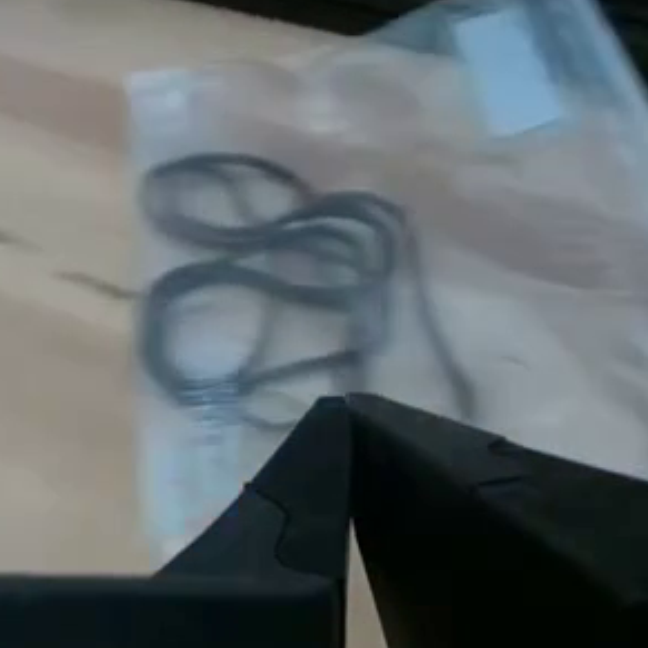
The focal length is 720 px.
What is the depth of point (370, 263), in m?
0.196
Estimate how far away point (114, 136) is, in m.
0.240
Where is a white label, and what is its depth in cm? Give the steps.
Location: (508, 72)
Opposite edges: (472, 83), (541, 58)
Size in pixels = √((541 - 472)² + (83 - 58)²) = 73 px
Real size ≈ 2.2 cm
Depth = focal length · real size / size in pixels = 720 · 2.2 / 73 = 21.7 cm
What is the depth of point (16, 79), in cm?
26.1
